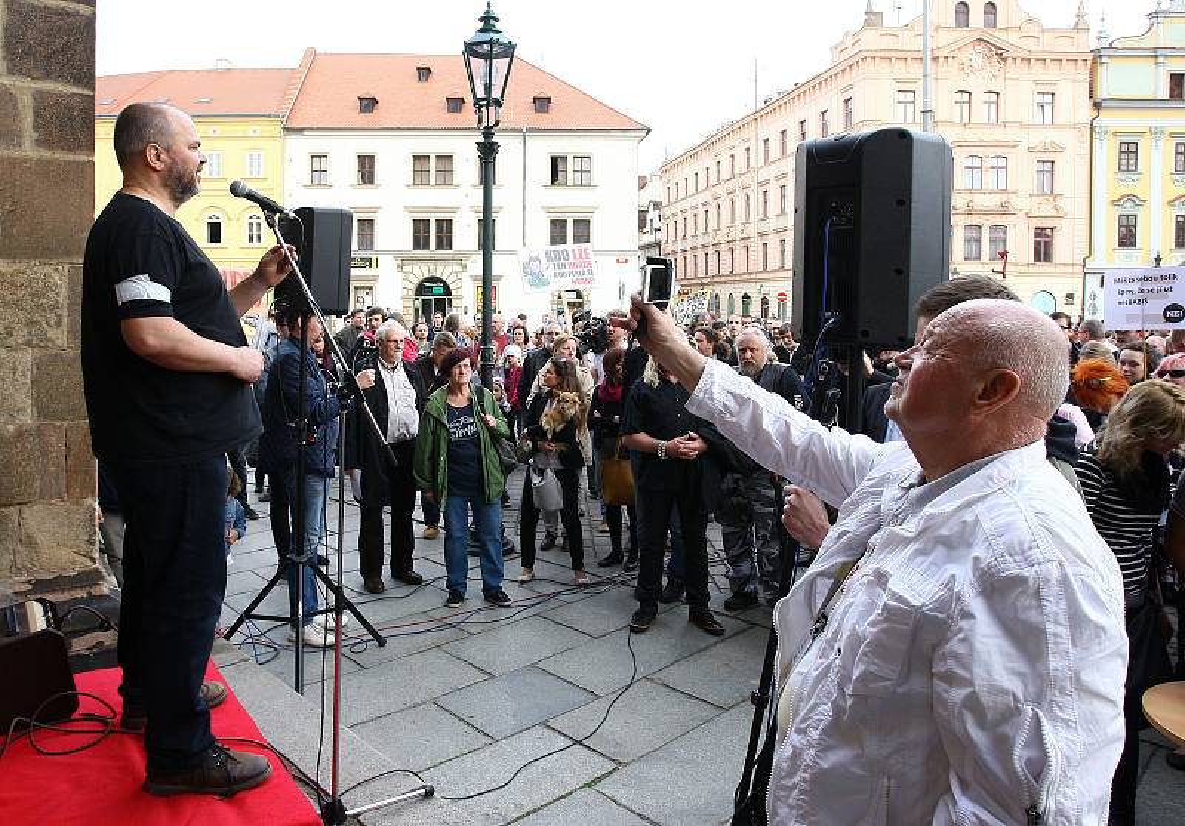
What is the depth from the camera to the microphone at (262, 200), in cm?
300.4
